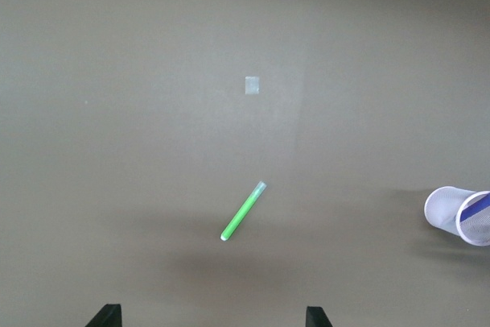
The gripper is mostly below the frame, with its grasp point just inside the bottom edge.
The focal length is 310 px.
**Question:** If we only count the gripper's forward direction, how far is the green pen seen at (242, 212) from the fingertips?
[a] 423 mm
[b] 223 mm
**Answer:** [a]

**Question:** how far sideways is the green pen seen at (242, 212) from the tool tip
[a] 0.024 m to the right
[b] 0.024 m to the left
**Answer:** [a]

